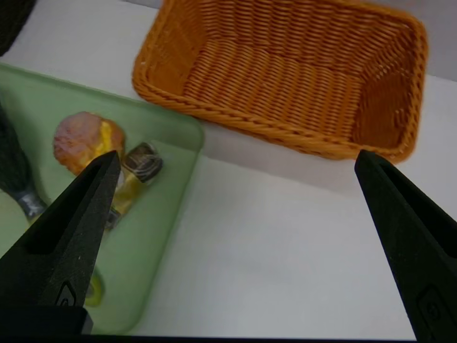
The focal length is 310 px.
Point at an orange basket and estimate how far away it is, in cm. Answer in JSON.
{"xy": [283, 80], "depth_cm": 40.5}
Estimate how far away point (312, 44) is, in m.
0.392
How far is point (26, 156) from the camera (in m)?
0.346
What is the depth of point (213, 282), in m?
0.333
